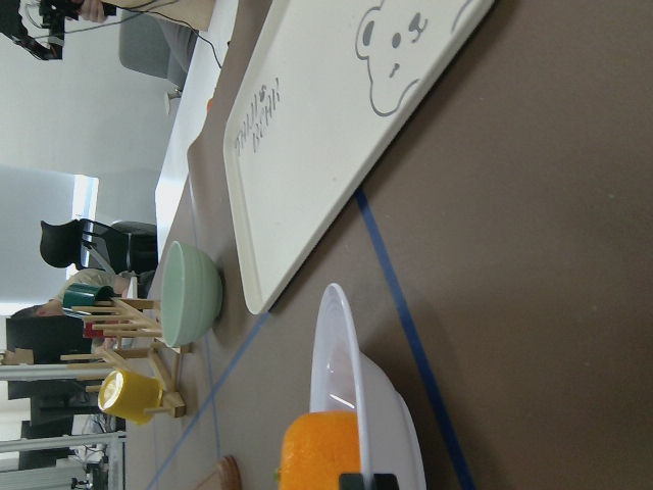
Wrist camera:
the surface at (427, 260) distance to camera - 270 millimeters
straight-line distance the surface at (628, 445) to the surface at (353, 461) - 105 millimeters
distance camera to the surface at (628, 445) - 167 millimeters
